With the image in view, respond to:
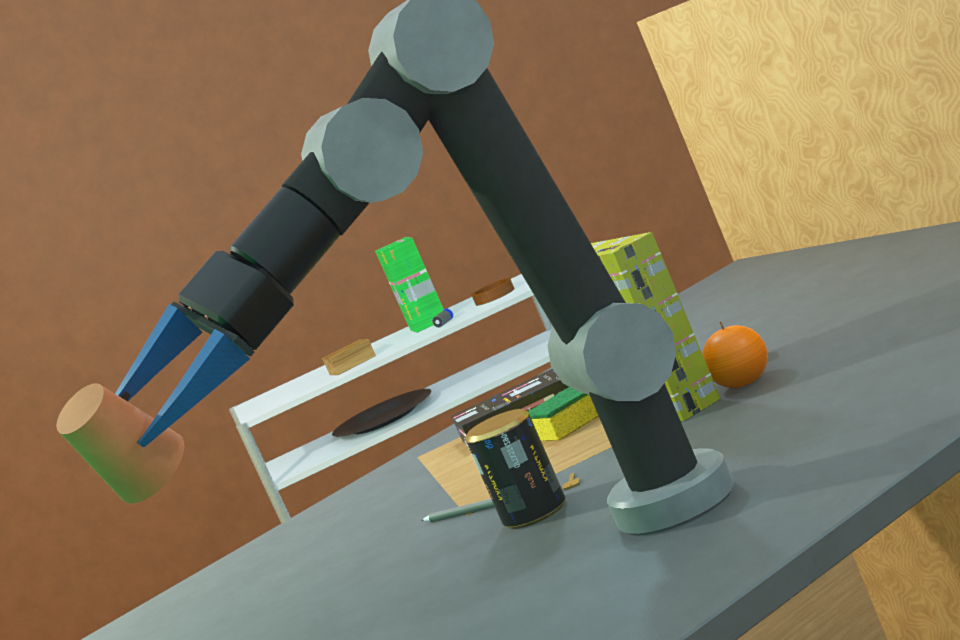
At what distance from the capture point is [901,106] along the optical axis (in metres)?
2.17

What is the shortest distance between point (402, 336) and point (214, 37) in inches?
69.59

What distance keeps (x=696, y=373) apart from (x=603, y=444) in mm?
140

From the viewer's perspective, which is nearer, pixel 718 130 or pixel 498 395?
pixel 498 395

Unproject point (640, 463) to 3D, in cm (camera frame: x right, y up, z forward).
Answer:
(15.1, -13.5, 147.1)

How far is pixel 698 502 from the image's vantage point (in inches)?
57.11

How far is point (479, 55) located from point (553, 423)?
66.3cm

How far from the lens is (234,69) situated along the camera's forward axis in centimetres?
475.9

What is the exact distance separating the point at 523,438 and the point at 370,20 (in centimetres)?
338.9

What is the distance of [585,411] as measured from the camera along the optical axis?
1959 mm

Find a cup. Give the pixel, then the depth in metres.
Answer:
(116, 443), 1.323 metres

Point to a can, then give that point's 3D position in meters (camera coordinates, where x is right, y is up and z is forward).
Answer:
[515, 469], at (0.037, -0.157, 1.636)

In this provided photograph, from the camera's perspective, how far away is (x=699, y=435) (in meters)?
1.71

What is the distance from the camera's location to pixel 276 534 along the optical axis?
208.5 cm

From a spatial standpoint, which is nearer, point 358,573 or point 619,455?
point 619,455

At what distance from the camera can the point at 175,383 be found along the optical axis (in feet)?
15.71

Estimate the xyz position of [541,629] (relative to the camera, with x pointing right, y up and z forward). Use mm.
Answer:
(53, -268, 1349)

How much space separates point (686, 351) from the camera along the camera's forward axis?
1.79m

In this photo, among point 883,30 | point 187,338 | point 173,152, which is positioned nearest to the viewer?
point 187,338
